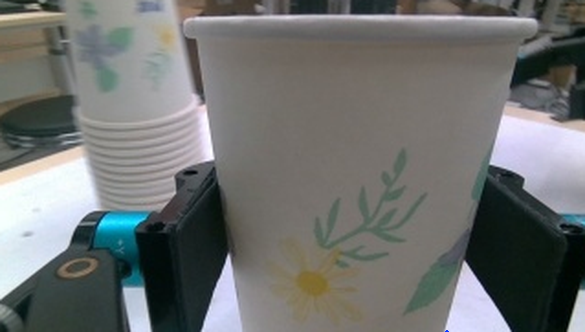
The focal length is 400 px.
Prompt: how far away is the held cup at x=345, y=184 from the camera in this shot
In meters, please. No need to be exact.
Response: 0.07m

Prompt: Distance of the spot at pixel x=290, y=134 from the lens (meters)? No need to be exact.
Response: 0.07m

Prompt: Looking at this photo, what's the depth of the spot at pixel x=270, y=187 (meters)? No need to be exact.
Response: 0.07m

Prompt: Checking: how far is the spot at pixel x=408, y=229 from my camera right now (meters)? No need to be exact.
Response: 0.07m

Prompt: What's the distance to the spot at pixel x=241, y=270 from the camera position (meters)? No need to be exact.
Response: 0.09m

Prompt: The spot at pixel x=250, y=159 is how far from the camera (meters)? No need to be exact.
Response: 0.07m

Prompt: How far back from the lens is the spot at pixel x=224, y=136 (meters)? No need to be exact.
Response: 0.08m

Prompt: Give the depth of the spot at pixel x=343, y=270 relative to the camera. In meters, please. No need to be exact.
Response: 0.07m

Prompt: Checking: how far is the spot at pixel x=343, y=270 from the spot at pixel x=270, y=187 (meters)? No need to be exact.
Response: 0.02m

